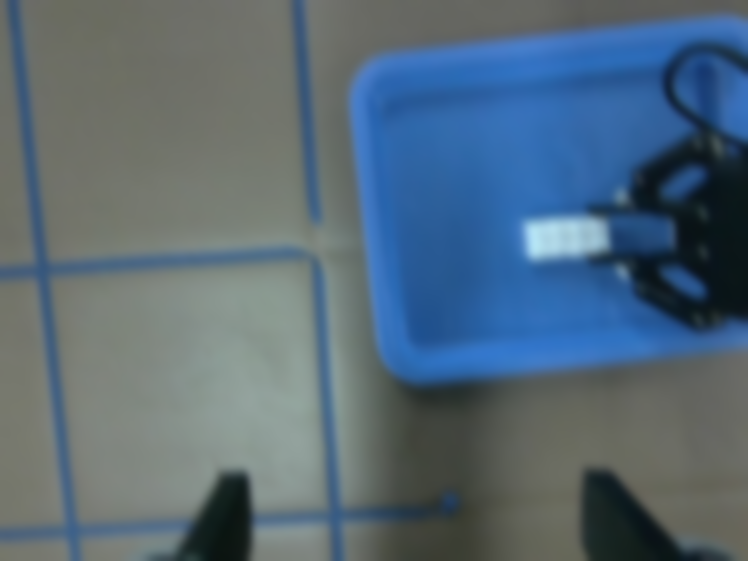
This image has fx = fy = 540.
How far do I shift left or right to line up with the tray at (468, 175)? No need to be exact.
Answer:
From here, 0.06 meters to the right.
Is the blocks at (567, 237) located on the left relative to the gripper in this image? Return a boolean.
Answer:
false
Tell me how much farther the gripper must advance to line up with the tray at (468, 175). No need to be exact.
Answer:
About 0.32 meters.
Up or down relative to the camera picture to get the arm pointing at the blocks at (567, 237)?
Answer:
It has to go up to point at the blocks at (567, 237).
